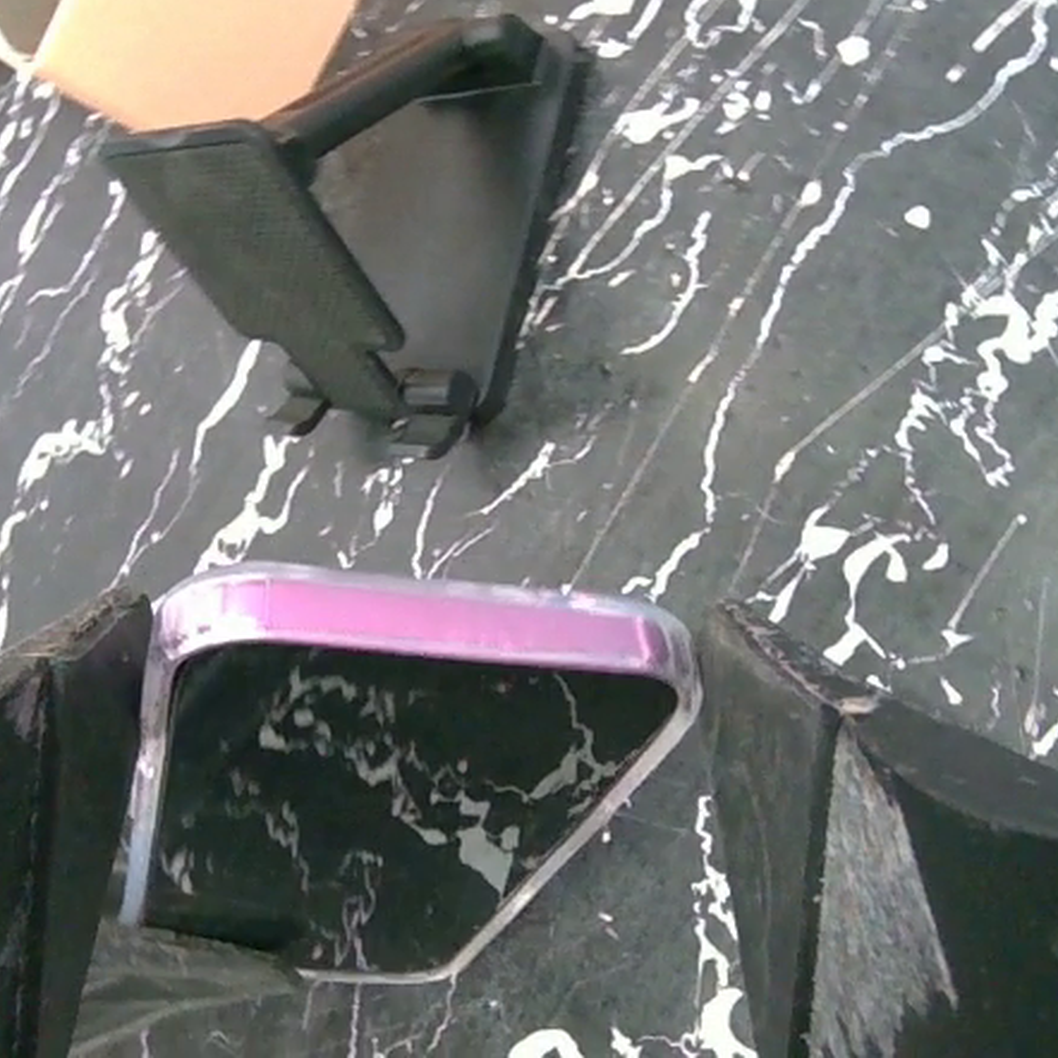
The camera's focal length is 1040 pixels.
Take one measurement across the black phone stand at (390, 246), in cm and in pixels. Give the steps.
Physical size ≈ 9.6 cm
Endpoints: (331, 79), (457, 436)
Apparent size = √((457 - 331)² + (436 - 79)²) = 379 px
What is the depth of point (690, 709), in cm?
14.5
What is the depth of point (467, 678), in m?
0.138
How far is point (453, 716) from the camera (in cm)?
14.3
